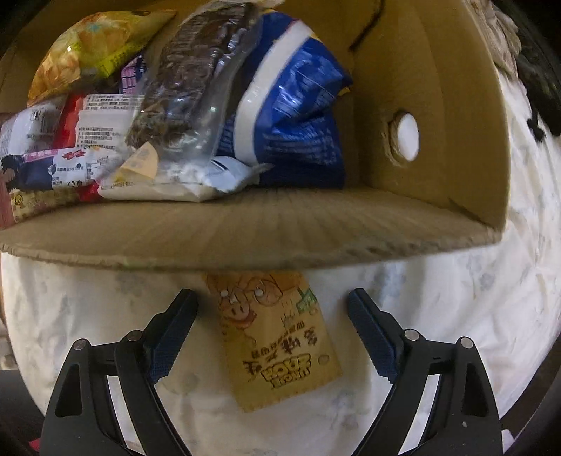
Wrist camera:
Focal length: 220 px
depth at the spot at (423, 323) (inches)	3.7
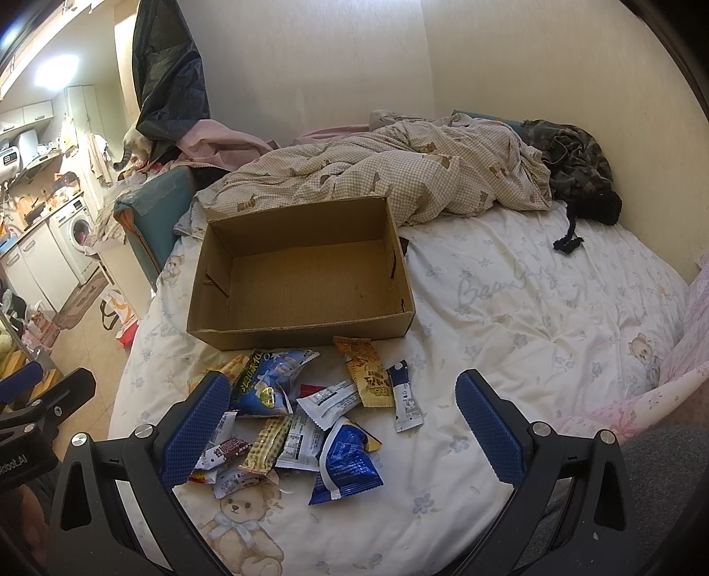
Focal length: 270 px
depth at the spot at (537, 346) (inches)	11.6
